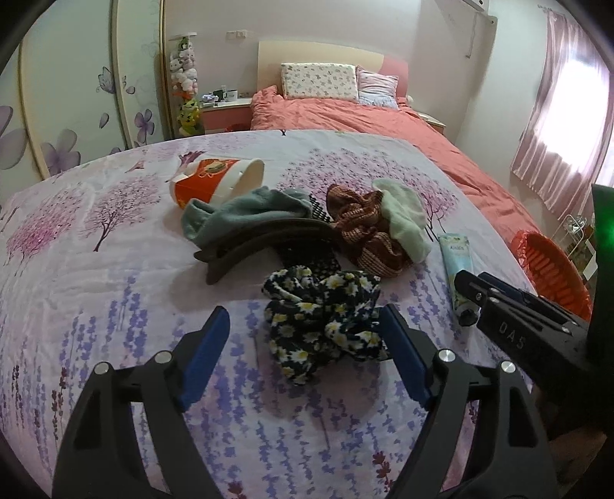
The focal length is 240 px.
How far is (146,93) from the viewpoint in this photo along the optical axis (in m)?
1.209

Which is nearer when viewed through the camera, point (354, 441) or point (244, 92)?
point (354, 441)

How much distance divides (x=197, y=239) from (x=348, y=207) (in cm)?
12.5

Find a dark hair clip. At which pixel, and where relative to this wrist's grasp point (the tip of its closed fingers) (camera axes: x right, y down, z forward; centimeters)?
(264, 242), offset (-2.9, -4.1, 3.9)

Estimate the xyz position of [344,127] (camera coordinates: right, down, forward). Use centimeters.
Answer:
(22.5, -72.4, 124.5)

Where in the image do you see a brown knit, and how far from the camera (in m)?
[364,233], 0.176 m

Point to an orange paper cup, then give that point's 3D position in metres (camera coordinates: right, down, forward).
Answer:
(214, 184), at (-0.081, -0.059, 0.194)

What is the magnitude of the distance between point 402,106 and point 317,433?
98.05 inches

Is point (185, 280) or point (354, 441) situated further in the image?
point (185, 280)

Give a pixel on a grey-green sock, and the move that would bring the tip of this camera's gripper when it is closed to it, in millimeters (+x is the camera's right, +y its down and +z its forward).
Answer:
[245, 211], offset (-44, -63, 37)

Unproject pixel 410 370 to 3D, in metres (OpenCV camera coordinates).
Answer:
(0.040, 0.046, 0.076)

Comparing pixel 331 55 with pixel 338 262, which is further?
pixel 331 55

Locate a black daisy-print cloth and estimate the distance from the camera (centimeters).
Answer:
(326, 318), 12.1 centimeters

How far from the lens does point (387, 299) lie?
0.574 ft

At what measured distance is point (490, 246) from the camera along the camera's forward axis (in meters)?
0.231

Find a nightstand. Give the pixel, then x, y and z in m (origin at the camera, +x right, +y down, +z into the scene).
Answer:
(226,111), at (-0.640, -1.123, 1.596)

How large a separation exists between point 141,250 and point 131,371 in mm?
159

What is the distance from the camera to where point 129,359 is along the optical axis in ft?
0.387

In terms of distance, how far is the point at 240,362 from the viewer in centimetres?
13.3

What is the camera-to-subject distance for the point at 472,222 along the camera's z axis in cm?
26.2

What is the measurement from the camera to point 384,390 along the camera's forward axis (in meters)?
0.127

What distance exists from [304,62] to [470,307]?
2.237 m

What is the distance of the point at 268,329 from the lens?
152 mm
